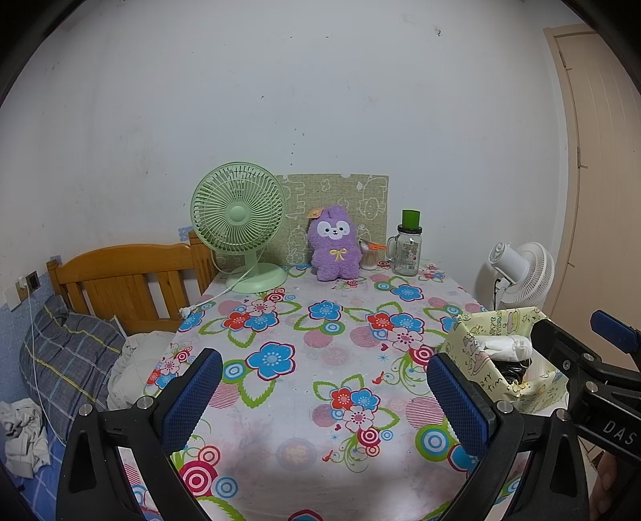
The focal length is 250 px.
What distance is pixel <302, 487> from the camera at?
19.6 cm

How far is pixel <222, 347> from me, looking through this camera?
41.8 cm

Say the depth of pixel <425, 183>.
73.3 cm

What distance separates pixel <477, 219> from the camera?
79.7 cm

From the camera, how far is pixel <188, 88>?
51.4 cm

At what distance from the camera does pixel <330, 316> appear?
51.6 cm

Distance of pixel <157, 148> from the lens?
58.0 cm

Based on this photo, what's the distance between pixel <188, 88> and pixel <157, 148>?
21.9 cm

